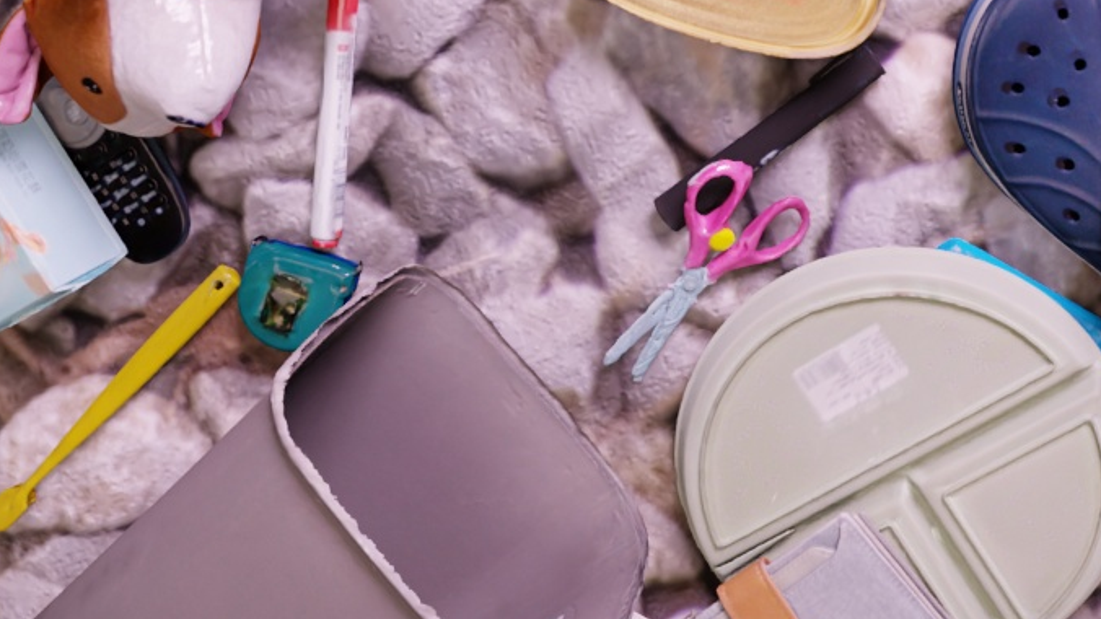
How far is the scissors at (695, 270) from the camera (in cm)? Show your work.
Opposite edges: (603, 364), (797, 196)
Actual size across the view ≈ 12.8 cm
Size in the image = √((797 - 603)² + (364 - 196)²) = 257 px
Focal length ≈ 1490 px
Distance = focal length · actual size / size in the image = 1490 · 12.8 / 257 = 74.2 cm
